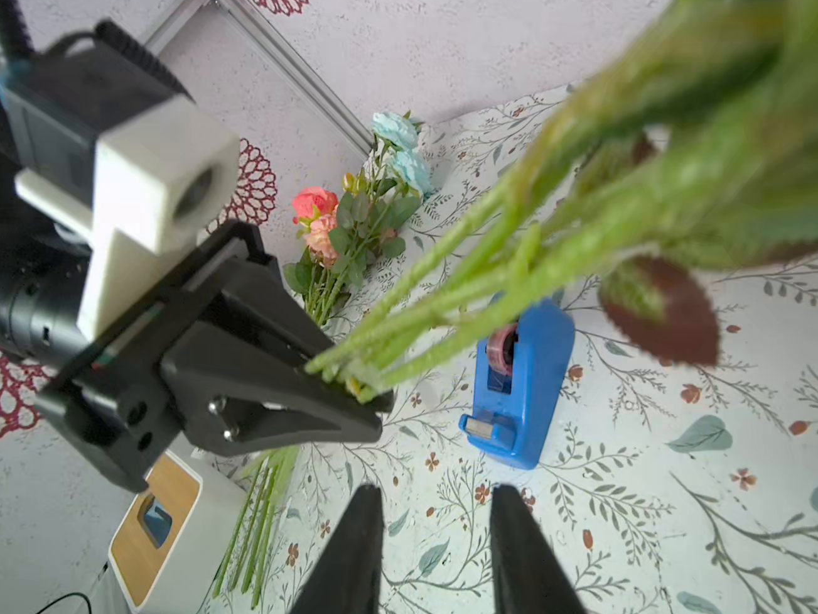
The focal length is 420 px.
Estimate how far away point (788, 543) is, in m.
0.21
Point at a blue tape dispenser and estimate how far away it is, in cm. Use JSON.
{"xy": [516, 378], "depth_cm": 30.0}
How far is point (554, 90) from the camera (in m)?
0.54
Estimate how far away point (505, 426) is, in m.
0.30
